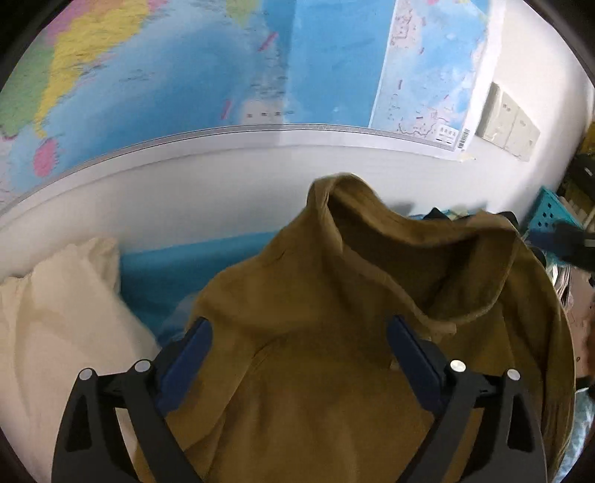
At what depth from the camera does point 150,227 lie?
177 millimetres

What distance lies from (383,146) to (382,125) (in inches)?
0.93

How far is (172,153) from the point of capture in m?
0.137

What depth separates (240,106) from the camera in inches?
5.10

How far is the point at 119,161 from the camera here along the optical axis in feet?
0.406

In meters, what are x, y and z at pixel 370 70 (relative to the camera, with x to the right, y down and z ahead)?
(0.056, -0.141, 0.126)

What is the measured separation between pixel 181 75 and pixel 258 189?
4.54 inches

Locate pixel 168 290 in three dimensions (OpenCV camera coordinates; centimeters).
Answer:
(-13.2, 3.7, 20.4)

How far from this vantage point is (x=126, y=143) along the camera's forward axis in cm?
11.7

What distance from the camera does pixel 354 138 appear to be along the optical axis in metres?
0.176

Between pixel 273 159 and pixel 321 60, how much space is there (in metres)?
0.088

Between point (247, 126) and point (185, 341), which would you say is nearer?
point (185, 341)

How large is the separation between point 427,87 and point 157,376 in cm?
27.2

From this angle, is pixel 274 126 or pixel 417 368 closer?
pixel 417 368

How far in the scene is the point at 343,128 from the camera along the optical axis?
166mm

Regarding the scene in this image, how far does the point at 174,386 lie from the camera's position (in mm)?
65

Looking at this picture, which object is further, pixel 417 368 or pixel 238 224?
pixel 238 224
